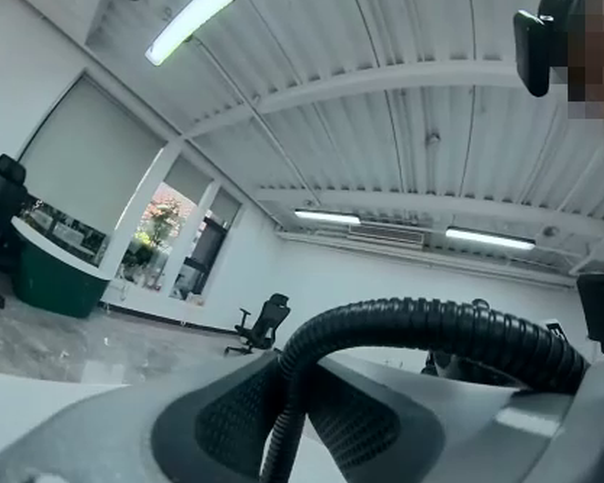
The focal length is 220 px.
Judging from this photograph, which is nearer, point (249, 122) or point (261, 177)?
point (249, 122)

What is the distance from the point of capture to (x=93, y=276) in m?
1.659

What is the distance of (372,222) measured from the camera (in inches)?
136.56

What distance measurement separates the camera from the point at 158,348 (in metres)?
2.032

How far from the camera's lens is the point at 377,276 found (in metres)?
3.967

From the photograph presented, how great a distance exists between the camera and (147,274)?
280.8 centimetres

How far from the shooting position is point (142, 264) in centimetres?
275.0

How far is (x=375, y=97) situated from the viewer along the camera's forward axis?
1694 millimetres

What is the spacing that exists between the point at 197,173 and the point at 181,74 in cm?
164.6

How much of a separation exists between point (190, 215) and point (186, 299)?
58.00 inches

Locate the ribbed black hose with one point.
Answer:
(443, 324)

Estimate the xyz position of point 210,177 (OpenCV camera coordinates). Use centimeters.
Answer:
(-157.7, -112.6, 352.5)

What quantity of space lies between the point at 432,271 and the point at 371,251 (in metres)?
1.192

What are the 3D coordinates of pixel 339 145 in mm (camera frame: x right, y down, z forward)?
(446, -1115, 2422)

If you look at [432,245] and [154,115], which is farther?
[432,245]

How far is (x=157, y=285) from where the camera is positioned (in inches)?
115.87

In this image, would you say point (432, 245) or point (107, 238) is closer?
point (107, 238)

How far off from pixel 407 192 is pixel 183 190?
3314mm
